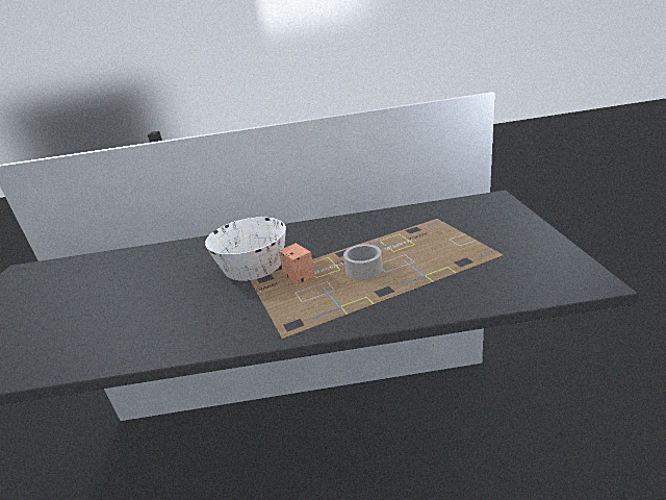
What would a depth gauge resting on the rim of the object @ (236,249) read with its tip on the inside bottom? 3.5 inches
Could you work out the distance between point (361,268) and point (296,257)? 6.3 inches
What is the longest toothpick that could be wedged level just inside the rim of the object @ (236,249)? 8.2 inches
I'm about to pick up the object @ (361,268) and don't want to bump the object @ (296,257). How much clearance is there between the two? 3.1 inches
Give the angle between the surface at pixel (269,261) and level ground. 72 degrees
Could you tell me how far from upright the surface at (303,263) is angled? 1 degree
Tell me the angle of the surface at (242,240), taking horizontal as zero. 73 degrees
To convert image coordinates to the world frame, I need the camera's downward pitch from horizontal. 28 degrees
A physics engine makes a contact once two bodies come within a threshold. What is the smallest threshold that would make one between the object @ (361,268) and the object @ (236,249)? 6.5 inches
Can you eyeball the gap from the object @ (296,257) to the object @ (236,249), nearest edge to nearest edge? 0.4 inches
